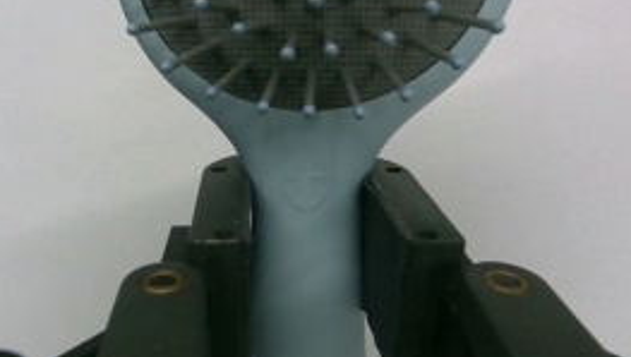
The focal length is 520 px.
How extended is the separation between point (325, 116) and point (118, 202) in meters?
0.14

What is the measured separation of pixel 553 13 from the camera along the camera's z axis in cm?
23.3

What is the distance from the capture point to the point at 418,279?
0.242 feet

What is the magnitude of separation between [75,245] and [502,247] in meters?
0.15

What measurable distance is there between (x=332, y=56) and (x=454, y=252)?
3.3 centimetres

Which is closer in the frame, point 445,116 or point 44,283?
point 44,283

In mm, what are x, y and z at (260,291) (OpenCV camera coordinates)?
(-10, 19, 90)

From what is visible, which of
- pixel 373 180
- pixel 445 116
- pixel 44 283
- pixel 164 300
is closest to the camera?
pixel 164 300

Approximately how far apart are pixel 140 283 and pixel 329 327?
35 mm

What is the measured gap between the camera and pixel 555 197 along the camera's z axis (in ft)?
0.65

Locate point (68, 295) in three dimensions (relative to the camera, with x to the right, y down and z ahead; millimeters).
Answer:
(-90, 43, 182)

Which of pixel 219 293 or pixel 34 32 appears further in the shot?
pixel 34 32

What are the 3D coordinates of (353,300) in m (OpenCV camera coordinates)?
(0.006, 0.021, 0.090)

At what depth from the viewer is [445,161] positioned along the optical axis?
20.4 cm

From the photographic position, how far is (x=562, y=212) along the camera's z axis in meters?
0.20

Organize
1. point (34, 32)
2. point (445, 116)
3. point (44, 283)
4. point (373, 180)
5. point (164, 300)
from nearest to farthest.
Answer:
point (164, 300) → point (373, 180) → point (44, 283) → point (445, 116) → point (34, 32)

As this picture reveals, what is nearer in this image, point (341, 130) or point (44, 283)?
point (341, 130)

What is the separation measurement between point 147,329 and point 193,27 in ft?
0.15

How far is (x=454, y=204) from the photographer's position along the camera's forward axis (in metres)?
0.20

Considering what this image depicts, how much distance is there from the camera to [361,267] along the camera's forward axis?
0.09 meters

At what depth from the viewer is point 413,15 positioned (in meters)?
0.08

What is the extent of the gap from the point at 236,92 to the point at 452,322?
4.6cm

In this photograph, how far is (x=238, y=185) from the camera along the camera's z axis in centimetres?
8.6
